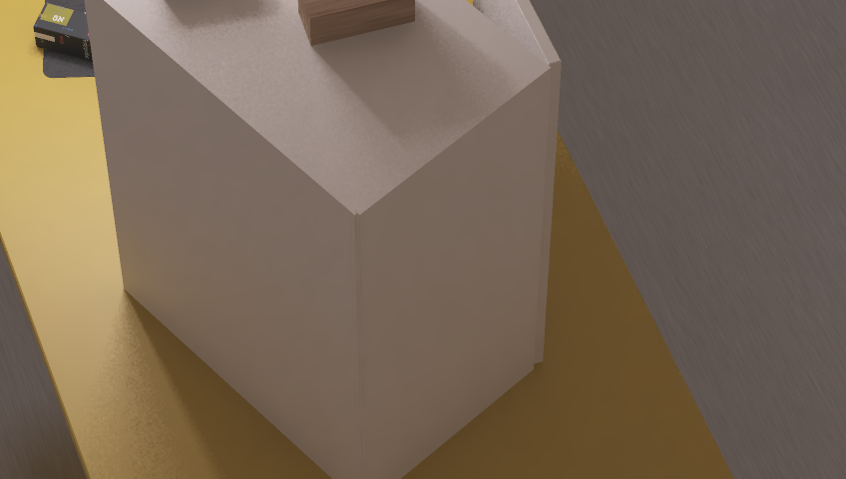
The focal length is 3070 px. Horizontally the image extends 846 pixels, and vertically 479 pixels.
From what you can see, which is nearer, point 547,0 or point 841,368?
point 841,368

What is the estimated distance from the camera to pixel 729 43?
187.33 inches

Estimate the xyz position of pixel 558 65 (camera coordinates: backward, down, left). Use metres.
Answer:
(-3.080, -0.174, -0.135)

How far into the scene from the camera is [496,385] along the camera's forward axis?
347.4cm

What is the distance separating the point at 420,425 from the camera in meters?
3.387

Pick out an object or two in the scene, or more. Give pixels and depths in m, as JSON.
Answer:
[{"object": "box", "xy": [63, 31], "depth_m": 3.756}]

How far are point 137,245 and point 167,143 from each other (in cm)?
27.8

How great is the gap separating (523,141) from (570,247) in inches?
20.07

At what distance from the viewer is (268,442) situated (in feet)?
11.371

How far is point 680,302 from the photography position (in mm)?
4478

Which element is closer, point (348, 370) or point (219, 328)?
point (348, 370)

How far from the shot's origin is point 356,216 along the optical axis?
2.970 metres

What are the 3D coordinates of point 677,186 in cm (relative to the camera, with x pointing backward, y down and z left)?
(-460.0, -8.0, -38.1)

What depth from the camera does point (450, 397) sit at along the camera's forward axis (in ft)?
11.153

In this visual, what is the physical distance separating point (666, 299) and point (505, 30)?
4.428 ft

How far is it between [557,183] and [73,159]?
1.909 ft

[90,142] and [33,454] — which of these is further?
[33,454]

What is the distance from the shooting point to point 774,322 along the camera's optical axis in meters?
4.458
